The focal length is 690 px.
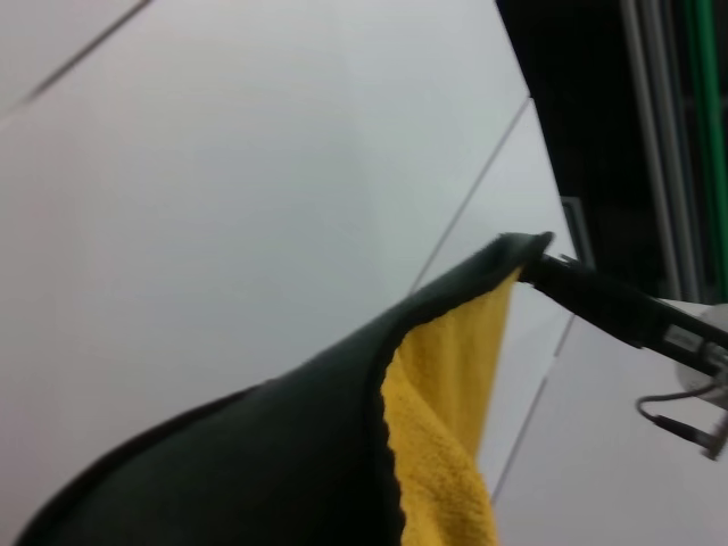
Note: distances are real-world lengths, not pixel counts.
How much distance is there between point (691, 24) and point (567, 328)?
1.035 m

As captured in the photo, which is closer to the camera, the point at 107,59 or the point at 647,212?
the point at 107,59

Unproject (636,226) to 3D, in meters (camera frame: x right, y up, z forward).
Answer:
(0.845, 0.149, 2.105)

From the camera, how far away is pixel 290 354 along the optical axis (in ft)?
1.984

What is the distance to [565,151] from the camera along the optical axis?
2.050 m

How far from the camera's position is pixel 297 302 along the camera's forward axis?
606mm

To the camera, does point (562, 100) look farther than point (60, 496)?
Yes

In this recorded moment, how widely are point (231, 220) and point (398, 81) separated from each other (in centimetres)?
24.8

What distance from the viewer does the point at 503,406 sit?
0.907 meters

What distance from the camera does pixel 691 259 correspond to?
6.838 feet

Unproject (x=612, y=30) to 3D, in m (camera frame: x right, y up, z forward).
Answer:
(0.621, 0.598, 1.695)

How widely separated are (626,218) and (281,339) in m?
1.762

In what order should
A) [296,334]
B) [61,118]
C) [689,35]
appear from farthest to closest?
[689,35]
[296,334]
[61,118]

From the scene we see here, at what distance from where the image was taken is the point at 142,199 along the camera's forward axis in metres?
0.486

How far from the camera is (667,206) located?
78.59 inches

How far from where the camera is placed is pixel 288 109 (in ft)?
1.907

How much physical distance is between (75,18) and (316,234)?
0.259 meters
